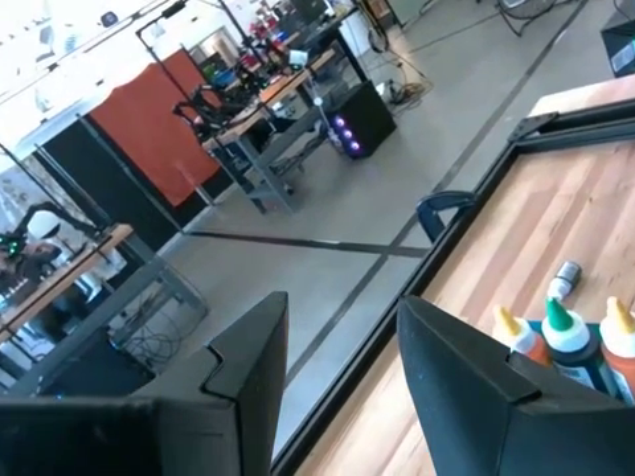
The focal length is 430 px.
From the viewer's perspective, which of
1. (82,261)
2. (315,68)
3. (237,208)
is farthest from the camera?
(237,208)

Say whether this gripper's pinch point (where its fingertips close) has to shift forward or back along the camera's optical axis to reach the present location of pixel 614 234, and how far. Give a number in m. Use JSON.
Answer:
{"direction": "forward", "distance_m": 0.350}

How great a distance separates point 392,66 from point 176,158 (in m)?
2.530

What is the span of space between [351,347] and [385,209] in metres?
1.120

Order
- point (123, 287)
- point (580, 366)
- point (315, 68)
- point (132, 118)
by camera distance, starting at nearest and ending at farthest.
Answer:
point (580, 366) < point (123, 287) < point (315, 68) < point (132, 118)

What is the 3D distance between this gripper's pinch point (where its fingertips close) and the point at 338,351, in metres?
1.910

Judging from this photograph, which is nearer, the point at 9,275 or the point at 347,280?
the point at 347,280

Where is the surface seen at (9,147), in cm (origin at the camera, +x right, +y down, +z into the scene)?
(-282.6, -83.2, 386.7)

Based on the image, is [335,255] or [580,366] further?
[335,255]

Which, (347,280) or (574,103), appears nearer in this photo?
(574,103)

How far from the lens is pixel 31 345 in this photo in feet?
9.070

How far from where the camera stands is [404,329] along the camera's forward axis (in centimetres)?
10.0

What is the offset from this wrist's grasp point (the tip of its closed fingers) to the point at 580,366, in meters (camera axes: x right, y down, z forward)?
(0.170, 0.068, 0.182)

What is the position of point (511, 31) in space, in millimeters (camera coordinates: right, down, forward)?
(1832, -1959, 4058)

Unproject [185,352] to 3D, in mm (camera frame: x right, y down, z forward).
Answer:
(-876, 761, 2827)

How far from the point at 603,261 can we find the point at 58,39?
4963 millimetres

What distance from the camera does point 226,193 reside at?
5.485 meters

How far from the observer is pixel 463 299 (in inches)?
20.27

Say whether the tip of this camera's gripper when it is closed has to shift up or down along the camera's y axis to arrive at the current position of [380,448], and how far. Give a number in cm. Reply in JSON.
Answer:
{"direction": "down", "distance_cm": 18.9}

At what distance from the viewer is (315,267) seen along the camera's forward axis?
271.0cm

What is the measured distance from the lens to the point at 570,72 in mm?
2764

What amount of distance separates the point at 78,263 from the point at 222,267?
130.0cm

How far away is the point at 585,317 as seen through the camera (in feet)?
1.323

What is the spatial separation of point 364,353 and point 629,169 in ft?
1.289

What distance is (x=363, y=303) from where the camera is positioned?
2.128m

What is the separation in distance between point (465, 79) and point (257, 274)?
248.2 centimetres

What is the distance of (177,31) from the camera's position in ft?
13.892
